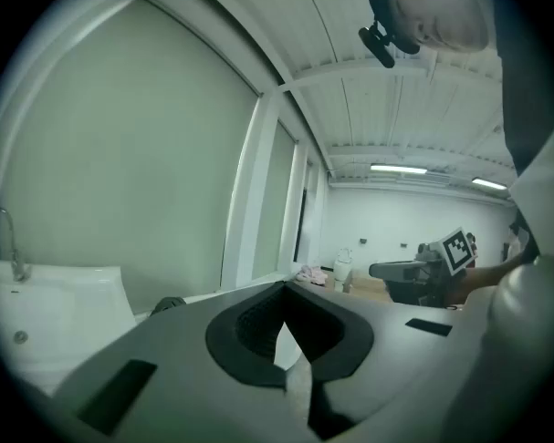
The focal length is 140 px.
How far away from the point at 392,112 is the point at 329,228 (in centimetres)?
324.7

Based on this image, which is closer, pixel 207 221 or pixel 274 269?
pixel 207 221

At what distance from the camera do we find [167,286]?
2.528ft

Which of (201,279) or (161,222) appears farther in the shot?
(201,279)

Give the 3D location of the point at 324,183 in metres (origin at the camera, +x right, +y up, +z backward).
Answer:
(1.255, 1.004, -3.455)

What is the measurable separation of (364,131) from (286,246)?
8.042 feet

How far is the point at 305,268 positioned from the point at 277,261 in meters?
0.52

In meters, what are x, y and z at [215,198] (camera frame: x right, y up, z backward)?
(-0.504, 0.189, -1.078)

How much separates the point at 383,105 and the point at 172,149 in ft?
8.29

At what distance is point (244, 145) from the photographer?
1253 millimetres

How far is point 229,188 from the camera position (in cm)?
119.2

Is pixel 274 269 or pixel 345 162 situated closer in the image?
pixel 274 269

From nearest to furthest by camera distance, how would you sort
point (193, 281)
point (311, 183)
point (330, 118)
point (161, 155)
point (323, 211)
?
point (161, 155), point (193, 281), point (330, 118), point (311, 183), point (323, 211)

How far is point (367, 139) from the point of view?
6.977ft

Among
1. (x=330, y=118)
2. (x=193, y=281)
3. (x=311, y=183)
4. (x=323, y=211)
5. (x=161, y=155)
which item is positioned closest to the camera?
(x=161, y=155)

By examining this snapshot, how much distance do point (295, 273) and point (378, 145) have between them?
296.3cm

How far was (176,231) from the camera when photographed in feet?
2.71

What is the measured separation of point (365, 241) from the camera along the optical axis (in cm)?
352.5

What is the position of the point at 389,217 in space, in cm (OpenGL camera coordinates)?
(322.0, 9.6, -329.2)

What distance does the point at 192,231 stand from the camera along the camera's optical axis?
92.8cm

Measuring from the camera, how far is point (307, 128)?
2.09 m

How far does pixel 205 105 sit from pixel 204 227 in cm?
98.5

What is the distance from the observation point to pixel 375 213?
3479 millimetres
